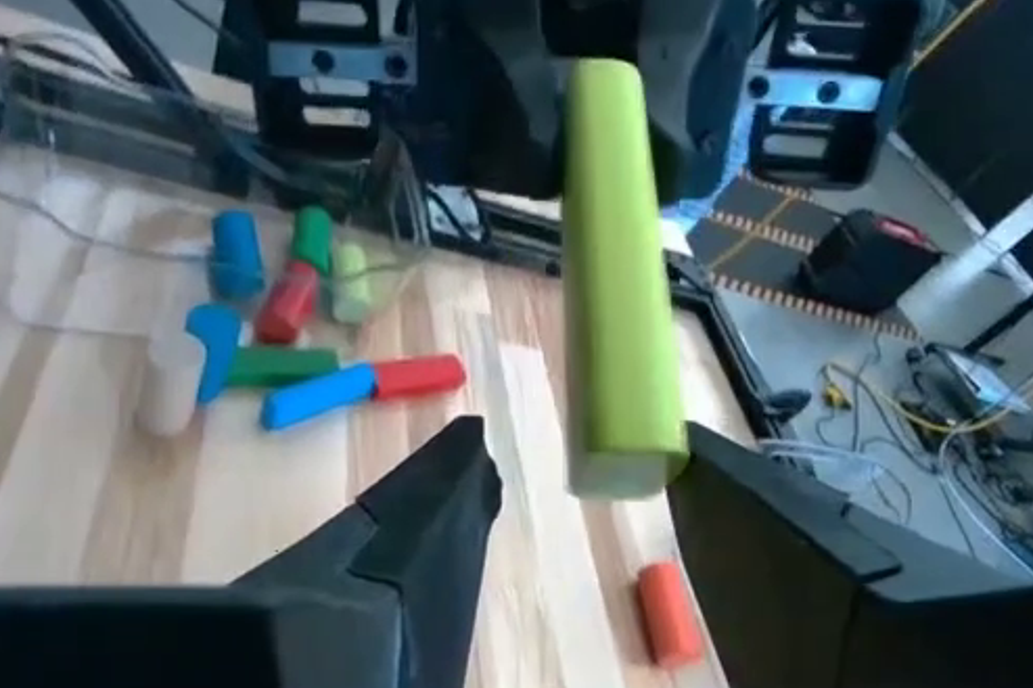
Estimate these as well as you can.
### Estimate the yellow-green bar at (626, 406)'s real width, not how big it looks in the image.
about 1.5 centimeters

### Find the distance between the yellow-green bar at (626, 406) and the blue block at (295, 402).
about 37.0 centimeters

